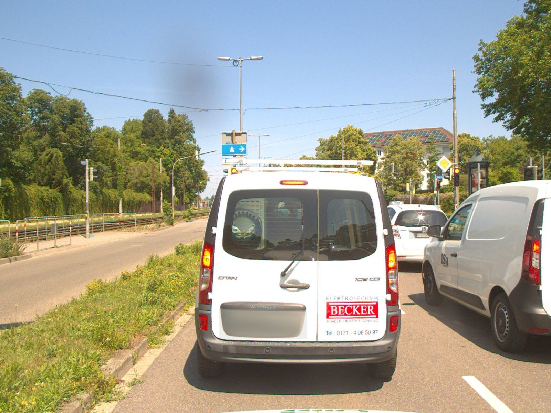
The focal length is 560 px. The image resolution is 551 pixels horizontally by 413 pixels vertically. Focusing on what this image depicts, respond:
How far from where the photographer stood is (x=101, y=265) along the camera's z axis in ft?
47.8

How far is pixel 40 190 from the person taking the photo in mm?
51669

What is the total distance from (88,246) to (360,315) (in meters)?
18.9

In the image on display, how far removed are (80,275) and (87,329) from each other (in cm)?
708

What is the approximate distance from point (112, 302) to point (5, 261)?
9.54 metres

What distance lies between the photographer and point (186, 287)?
29.2 feet

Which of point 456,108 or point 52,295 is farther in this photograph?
point 456,108

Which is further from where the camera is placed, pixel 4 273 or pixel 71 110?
pixel 71 110

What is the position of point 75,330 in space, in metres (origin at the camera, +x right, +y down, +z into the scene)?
(-2.07, 1.23, 5.85)

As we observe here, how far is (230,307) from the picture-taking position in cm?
440

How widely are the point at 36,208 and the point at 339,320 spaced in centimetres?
5122

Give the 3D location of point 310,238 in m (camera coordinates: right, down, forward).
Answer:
(0.28, 0.24, 4.39)

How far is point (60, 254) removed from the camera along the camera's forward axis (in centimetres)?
1824

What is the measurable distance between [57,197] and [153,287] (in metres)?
50.8

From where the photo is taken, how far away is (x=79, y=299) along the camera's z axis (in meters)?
7.96

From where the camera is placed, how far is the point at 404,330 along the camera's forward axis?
431cm

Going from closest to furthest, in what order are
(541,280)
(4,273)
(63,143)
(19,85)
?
(541,280) → (4,273) → (19,85) → (63,143)

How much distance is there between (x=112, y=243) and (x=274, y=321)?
2068 cm

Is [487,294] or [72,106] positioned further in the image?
[72,106]

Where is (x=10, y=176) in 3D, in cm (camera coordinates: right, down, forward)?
(-2446, -265, 5222)

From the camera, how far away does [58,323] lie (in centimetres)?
653

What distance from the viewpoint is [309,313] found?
172 inches

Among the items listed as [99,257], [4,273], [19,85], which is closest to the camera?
[4,273]
